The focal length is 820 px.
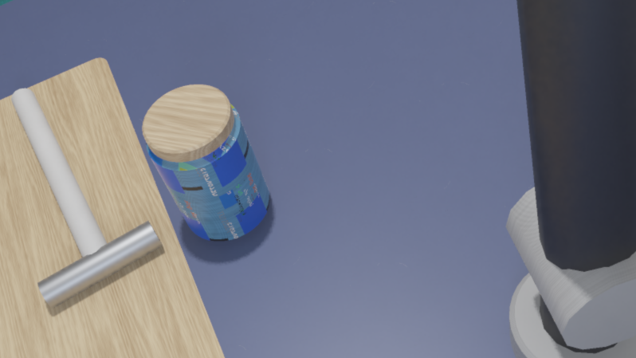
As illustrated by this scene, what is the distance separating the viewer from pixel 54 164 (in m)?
0.812

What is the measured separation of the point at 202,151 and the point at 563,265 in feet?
0.962

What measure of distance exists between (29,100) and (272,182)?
297 mm

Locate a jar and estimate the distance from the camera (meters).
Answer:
[206,162], 0.659 meters

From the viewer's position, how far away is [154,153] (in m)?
0.668

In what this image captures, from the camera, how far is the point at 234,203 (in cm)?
70.5

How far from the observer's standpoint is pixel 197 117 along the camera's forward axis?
66.5 cm

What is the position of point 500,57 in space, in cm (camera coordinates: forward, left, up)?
(82.0, -18.2, 12.2)

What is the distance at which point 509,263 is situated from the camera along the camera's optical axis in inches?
26.60

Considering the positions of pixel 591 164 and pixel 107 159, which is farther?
pixel 107 159

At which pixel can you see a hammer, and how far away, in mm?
(76,214), 766 mm

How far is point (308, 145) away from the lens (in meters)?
0.797

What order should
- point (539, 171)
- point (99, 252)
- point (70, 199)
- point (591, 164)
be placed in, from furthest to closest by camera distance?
point (70, 199) → point (99, 252) → point (539, 171) → point (591, 164)

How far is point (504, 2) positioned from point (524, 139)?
189 mm

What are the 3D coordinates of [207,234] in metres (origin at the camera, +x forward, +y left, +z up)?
(0.734, 0.098, -0.049)

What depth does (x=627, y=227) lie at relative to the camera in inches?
18.17

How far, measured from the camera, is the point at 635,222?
46.5 centimetres

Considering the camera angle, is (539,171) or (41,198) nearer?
(539,171)

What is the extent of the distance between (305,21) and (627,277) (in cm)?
52.5
